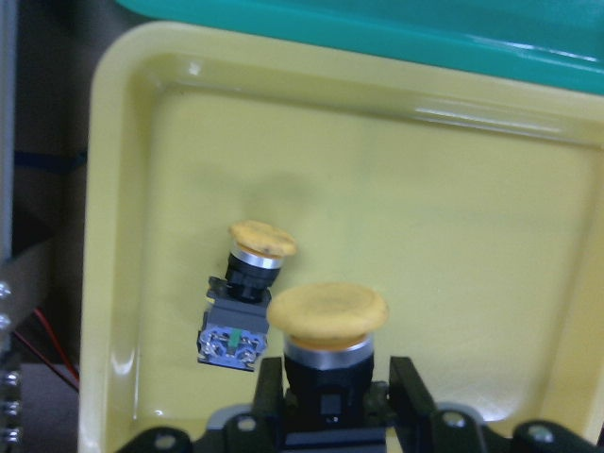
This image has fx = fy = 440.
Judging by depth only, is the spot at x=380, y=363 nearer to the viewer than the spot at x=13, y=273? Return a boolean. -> false
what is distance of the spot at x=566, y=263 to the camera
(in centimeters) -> 29.7 centimetres
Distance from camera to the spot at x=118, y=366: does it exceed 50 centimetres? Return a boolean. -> false
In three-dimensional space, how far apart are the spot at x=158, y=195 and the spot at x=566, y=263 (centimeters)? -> 26.9 centimetres
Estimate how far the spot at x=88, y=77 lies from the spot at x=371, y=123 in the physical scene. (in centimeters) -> 15.4 centimetres
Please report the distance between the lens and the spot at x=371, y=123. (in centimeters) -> 25.4 centimetres
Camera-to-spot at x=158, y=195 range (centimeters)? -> 24.3 centimetres
